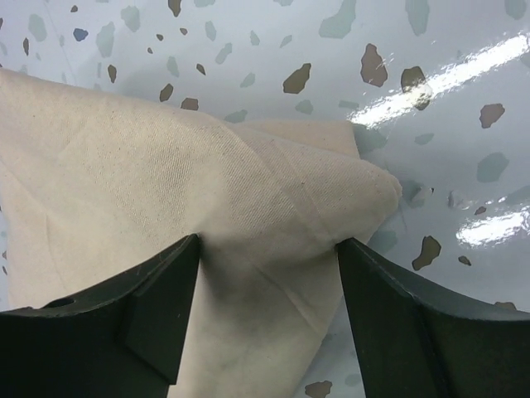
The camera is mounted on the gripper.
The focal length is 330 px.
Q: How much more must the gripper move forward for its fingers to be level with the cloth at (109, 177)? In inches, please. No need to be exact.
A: roughly 1 inch
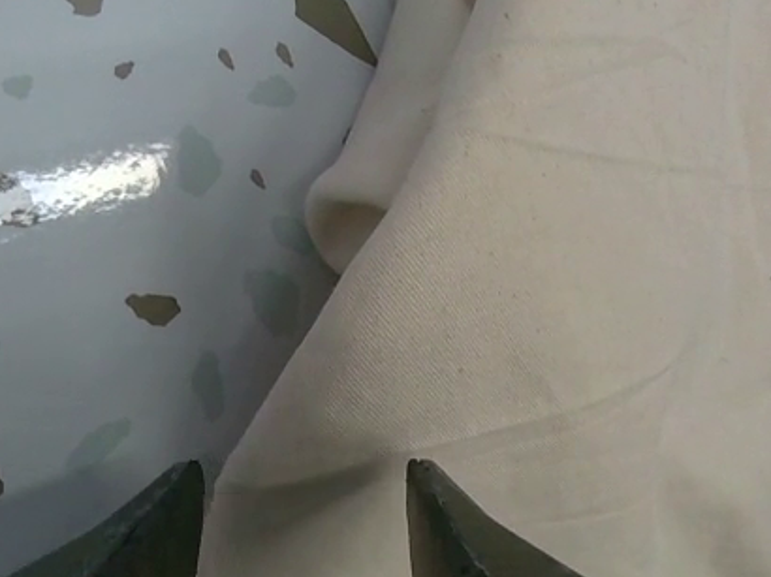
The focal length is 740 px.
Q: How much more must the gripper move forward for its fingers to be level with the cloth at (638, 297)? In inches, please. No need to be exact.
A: roughly 2 inches
